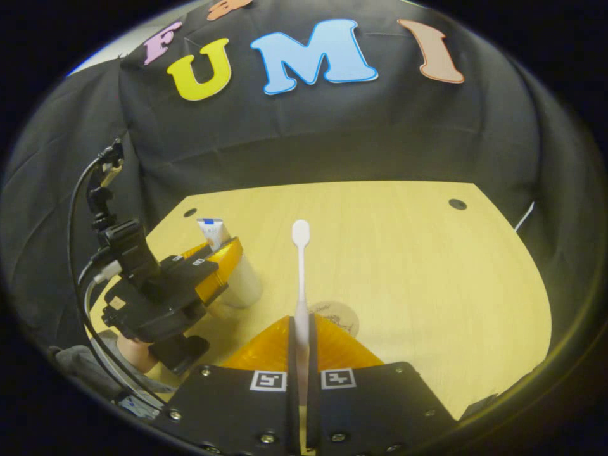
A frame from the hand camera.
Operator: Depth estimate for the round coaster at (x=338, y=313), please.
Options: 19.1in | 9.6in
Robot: 9.6in
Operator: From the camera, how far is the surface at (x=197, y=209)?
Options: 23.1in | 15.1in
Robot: 23.1in
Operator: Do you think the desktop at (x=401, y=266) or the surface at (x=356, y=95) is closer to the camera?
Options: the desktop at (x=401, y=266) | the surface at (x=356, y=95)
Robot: the desktop at (x=401, y=266)
